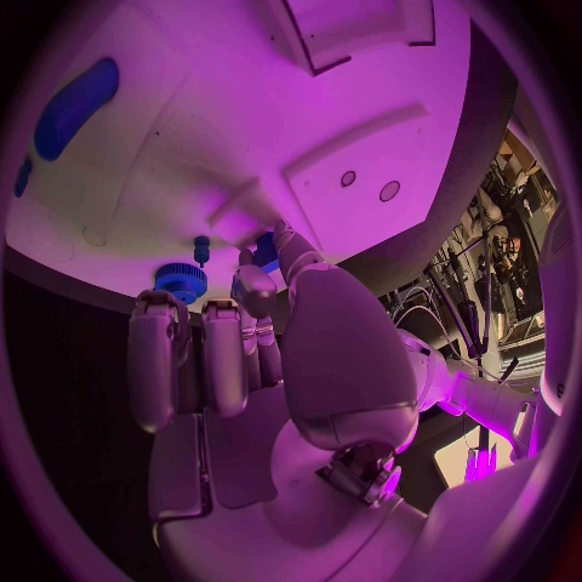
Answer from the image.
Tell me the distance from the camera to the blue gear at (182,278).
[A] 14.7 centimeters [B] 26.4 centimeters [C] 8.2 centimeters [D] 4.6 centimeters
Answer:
[A]
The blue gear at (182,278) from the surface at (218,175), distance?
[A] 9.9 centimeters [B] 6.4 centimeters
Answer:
[A]
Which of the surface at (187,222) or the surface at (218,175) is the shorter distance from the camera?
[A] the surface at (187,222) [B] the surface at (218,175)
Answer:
[B]
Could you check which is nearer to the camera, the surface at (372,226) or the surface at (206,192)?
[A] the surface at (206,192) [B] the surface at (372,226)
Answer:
[A]
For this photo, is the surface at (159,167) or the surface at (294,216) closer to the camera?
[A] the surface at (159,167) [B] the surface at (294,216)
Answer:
[A]
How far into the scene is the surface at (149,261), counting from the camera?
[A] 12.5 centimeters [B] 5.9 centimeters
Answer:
[A]
